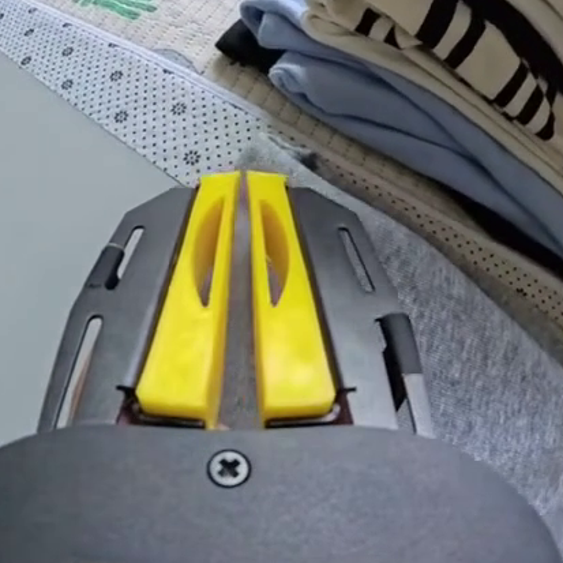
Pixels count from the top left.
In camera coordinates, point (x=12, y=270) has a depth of 33.0 centimeters.
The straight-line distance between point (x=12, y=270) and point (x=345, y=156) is 38.0 centimeters.
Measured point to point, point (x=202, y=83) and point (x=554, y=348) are 48.9 centimeters apart.
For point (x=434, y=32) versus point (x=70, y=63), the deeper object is point (x=70, y=63).
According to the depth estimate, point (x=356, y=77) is 37.4 centimeters from the camera.
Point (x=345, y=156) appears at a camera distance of 41.6 centimeters.
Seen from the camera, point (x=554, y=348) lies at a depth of 33.7 centimeters.
